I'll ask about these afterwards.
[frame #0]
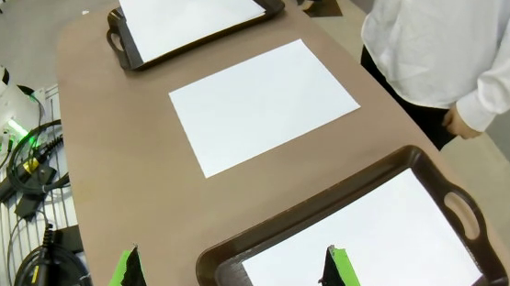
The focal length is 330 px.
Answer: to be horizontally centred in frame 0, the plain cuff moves left.
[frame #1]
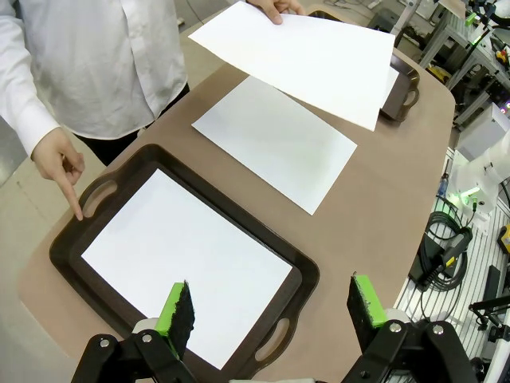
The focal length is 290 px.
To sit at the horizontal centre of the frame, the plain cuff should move right.
